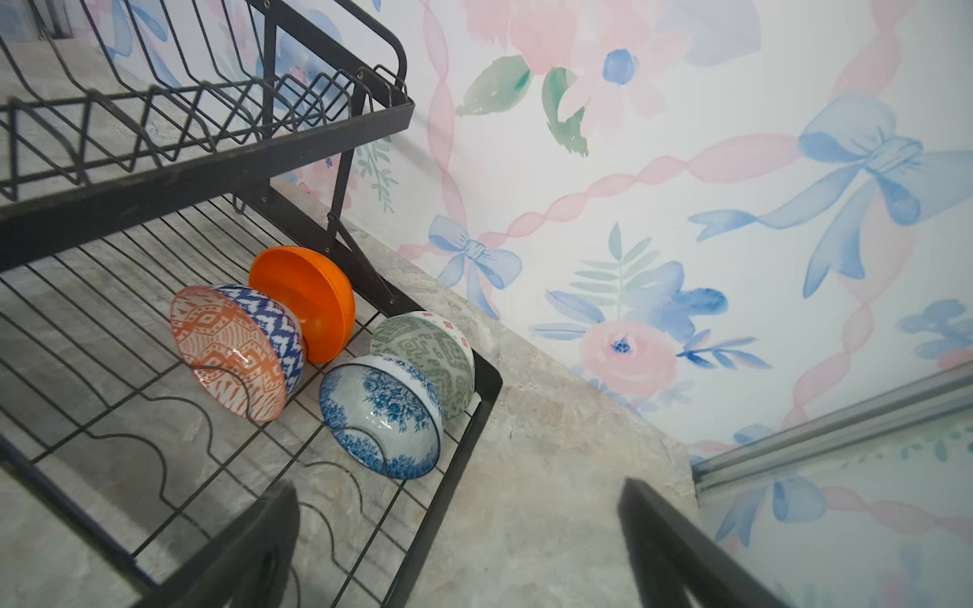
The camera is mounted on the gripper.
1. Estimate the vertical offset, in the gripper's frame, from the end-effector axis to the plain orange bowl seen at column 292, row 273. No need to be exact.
Go 3 centimeters down.
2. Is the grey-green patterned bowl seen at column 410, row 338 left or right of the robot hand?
Left, that's it.
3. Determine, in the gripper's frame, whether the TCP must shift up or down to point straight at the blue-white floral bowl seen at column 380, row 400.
Move down.
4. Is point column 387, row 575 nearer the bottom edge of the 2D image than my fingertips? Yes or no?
Yes.
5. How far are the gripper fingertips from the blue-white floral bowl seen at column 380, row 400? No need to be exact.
About 26 centimeters.
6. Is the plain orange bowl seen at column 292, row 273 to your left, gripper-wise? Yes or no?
Yes.
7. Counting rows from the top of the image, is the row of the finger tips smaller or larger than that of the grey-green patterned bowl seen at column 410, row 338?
The row number is larger for the finger tips.
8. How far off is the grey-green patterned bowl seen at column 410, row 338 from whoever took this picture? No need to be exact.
Estimated at 33 centimeters.
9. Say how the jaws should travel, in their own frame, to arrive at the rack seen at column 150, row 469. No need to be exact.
Move 24 centimeters left, 14 centimeters down and 12 centimeters forward.
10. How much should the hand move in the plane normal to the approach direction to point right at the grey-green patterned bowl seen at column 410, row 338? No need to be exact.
Shift 5 centimeters left and 9 centimeters down.
